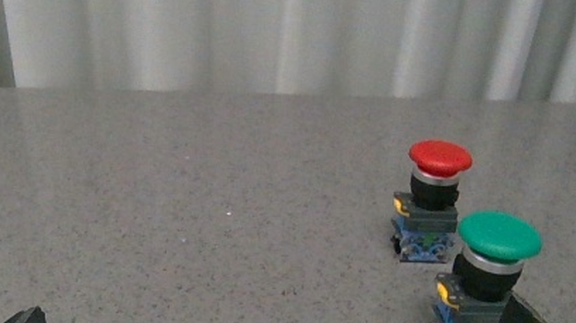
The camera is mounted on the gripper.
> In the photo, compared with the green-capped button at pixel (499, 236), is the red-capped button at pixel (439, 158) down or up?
up
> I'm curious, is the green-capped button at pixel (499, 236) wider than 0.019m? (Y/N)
Y.
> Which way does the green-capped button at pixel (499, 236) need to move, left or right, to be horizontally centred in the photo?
left
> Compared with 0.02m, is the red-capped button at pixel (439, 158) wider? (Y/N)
Y.
